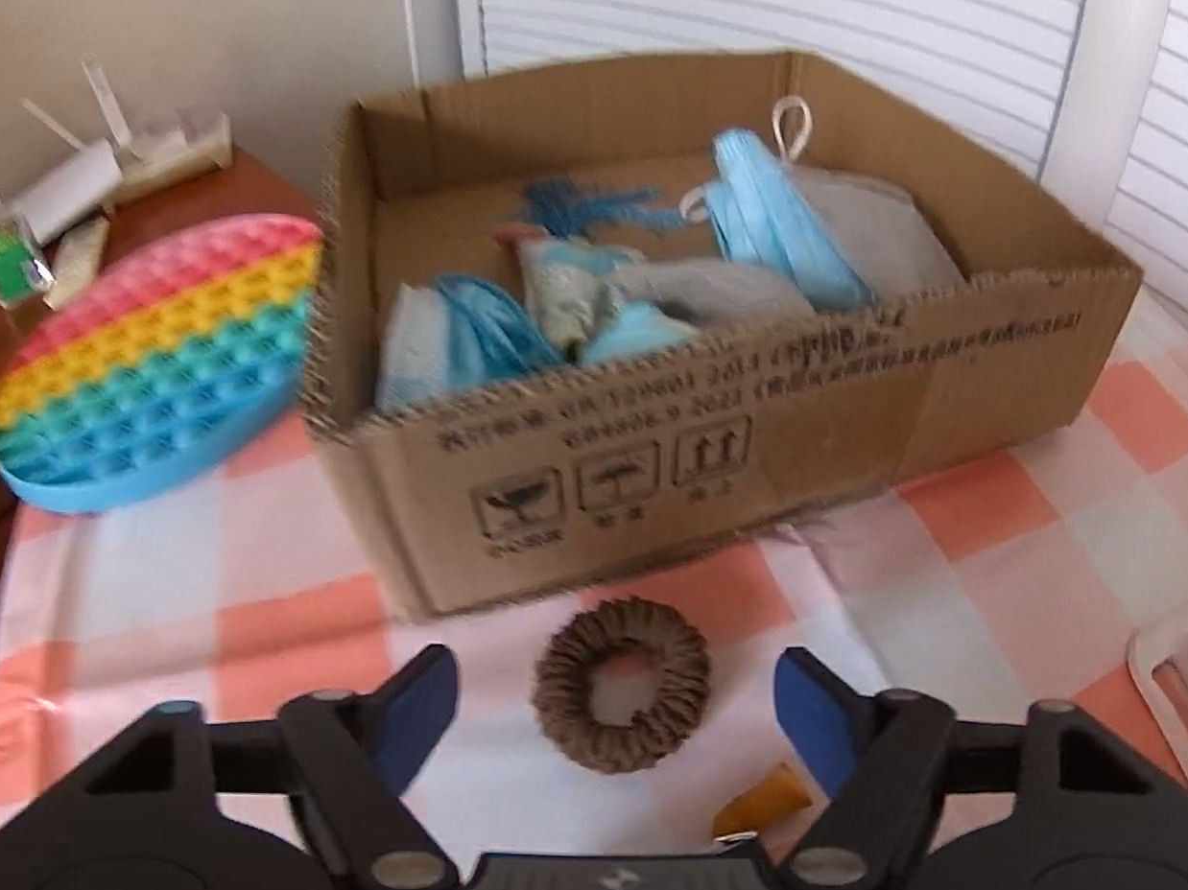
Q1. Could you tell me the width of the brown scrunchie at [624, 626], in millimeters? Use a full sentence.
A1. A gripper closing on the brown scrunchie at [624, 626] needs an opening of about 46 mm.

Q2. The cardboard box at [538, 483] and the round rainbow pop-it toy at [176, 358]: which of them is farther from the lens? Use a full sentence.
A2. Between the cardboard box at [538, 483] and the round rainbow pop-it toy at [176, 358], the one lying at greater depth is the round rainbow pop-it toy.

